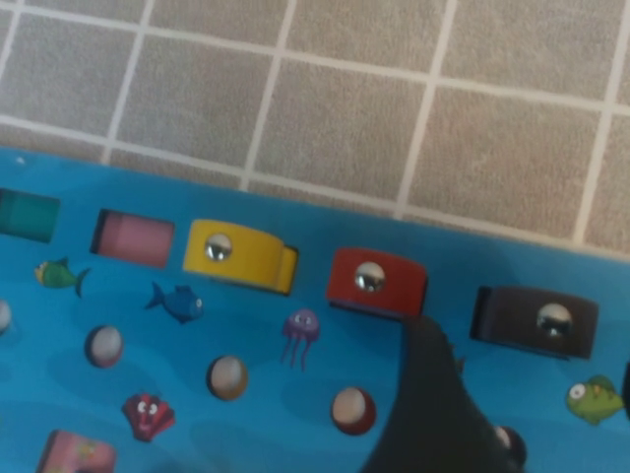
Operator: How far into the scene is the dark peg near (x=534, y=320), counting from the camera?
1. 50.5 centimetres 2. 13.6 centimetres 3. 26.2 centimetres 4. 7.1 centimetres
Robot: 2
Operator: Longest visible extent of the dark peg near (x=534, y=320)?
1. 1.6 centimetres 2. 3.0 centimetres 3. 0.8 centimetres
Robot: 2
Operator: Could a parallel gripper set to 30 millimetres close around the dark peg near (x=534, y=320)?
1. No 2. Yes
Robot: 2
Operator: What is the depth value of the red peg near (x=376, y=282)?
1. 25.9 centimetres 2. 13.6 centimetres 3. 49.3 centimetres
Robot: 2
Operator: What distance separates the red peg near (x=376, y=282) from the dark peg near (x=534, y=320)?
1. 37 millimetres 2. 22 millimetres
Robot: 1
